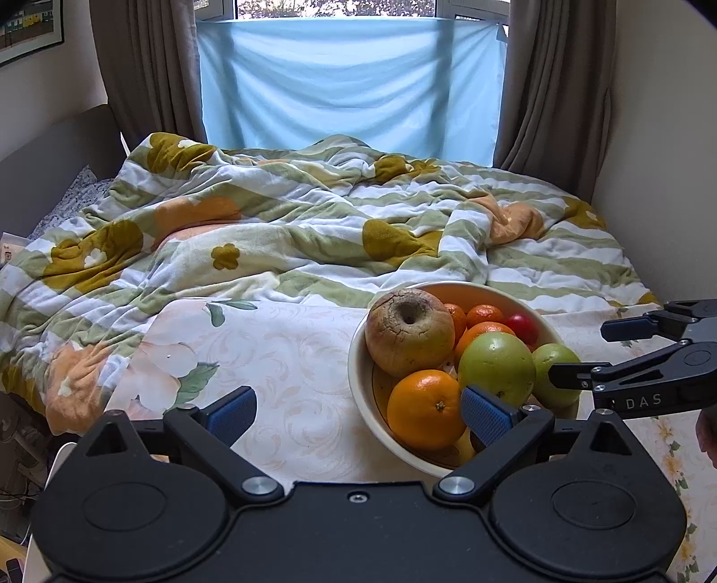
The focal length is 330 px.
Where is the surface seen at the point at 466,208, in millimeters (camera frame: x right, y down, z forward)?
(268, -261, 772)

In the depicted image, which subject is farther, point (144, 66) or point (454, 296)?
point (144, 66)

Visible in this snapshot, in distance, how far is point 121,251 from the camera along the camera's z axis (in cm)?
72.4

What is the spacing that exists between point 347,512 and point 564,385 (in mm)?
194

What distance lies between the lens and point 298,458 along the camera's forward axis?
23.3 centimetres

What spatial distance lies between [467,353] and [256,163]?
0.936m

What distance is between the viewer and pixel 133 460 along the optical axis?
60mm

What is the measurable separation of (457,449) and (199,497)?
0.688 ft

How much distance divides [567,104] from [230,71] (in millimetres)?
1405

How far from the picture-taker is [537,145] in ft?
3.528

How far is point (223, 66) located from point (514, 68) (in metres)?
1.196

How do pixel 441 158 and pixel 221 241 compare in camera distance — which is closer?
pixel 221 241

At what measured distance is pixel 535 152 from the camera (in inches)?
43.26

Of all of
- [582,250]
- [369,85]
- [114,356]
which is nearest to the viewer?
[114,356]

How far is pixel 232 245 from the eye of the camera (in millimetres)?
672

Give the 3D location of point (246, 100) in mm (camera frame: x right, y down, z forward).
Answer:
(-496, -941, 1202)

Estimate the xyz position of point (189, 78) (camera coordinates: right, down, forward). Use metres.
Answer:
(-0.674, -0.936, 0.960)

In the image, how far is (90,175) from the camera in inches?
36.92

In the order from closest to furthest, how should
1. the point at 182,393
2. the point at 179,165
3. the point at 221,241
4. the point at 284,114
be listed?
the point at 182,393 → the point at 221,241 → the point at 179,165 → the point at 284,114

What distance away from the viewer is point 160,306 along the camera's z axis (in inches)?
23.77

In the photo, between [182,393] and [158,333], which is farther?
[158,333]

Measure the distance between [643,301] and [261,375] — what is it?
0.781 metres

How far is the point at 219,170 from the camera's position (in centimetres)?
78.0
